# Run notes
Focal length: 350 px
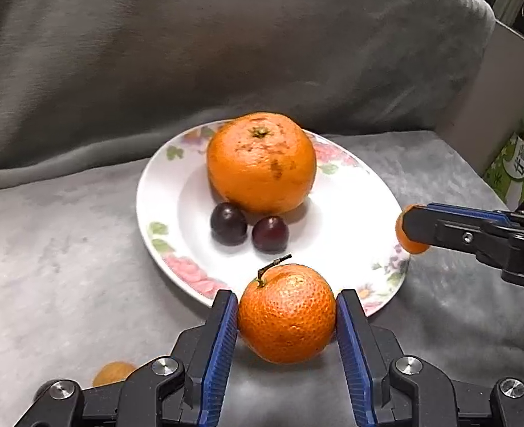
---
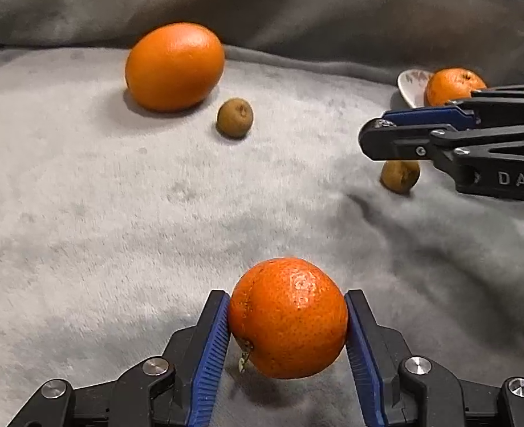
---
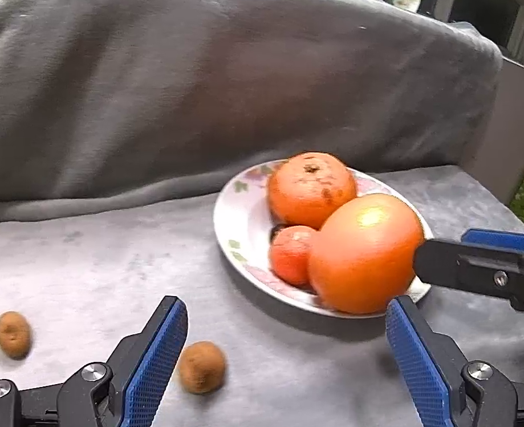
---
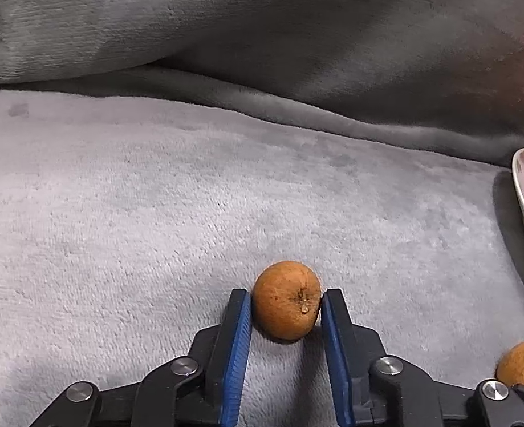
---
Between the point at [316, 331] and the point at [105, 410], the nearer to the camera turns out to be the point at [105, 410].
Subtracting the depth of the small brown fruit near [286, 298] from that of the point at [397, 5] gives 53 millimeters.
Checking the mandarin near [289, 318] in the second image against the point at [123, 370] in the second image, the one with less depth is the mandarin near [289, 318] in the second image.
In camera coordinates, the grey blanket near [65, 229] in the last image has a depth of 125 millimeters.
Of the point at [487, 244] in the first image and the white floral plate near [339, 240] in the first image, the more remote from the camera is the white floral plate near [339, 240] in the first image.
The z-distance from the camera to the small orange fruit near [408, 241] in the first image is 180 millimeters.
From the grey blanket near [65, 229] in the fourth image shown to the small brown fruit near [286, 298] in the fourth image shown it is 90 millimeters.
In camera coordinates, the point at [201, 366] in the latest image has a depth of 81 millimeters.
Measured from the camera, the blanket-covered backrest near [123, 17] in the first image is 177 millimeters away.
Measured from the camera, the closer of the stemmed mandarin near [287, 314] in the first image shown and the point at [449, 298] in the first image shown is the stemmed mandarin near [287, 314] in the first image shown.
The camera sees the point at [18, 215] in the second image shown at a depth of 153 millimeters.
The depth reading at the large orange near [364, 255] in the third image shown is 177 millimeters.
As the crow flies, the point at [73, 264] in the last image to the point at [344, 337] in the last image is 99 millimeters.
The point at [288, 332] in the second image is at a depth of 94 millimeters.
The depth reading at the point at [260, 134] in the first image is 212 millimeters.
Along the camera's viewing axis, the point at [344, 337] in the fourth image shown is 91 millimeters out.
